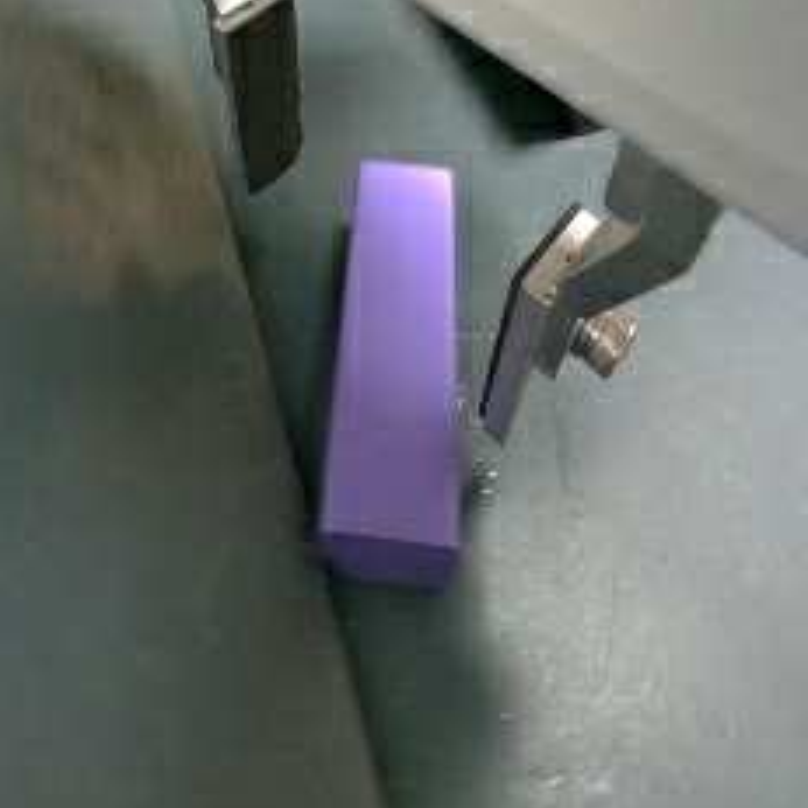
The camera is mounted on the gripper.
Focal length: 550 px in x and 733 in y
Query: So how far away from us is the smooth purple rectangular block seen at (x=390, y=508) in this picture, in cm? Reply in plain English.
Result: From the viewpoint of this photo, the smooth purple rectangular block seen at (x=390, y=508) is 12.7 cm away.
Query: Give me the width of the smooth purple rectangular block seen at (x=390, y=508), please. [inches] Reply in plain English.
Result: From the image, the width of the smooth purple rectangular block seen at (x=390, y=508) is estimated at 1.2 in.
